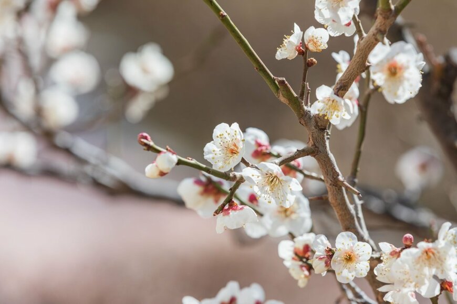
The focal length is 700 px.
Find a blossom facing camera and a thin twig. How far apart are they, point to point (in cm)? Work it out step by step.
Blossom facing camera: pixel (397, 71), depth: about 31.1 cm
Thin twig: pixel (191, 163), depth: about 30.6 cm
Difference across the image: about 10.0 cm
Depth difference = 31.1 - 30.6 = 0.5 cm
Total distance = sqrt(difference across the image^2 + depth difference^2) = sqrt(10.0^2 + 0.5^2) = 10.0 cm
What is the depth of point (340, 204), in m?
0.332
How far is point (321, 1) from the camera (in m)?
0.305
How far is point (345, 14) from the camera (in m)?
0.301
